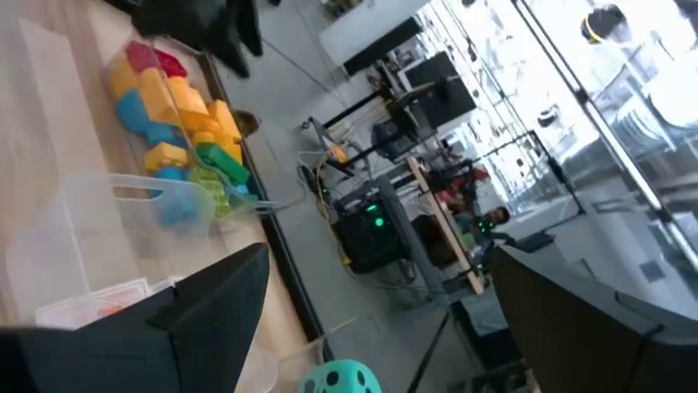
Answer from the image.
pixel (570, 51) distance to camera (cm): 367
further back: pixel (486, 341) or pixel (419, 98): pixel (486, 341)
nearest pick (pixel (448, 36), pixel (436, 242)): pixel (436, 242)
